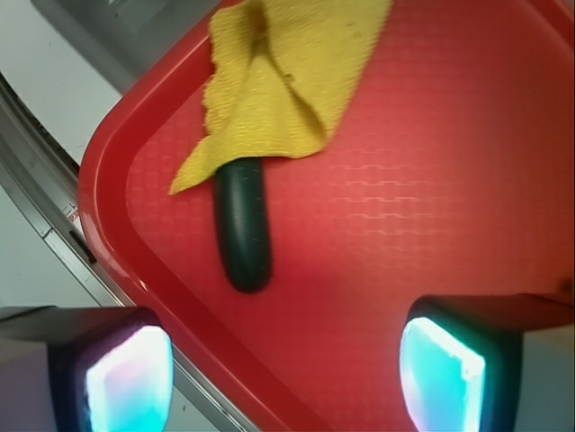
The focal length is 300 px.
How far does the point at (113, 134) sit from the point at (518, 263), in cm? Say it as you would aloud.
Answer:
twenty-three centimetres
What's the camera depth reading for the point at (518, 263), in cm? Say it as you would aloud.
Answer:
sixteen centimetres
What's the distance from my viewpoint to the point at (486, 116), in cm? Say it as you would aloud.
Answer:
sixteen centimetres
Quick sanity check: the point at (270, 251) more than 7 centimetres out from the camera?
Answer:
yes
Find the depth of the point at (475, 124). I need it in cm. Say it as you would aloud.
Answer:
sixteen centimetres
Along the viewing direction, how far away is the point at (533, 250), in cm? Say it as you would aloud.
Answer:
sixteen centimetres
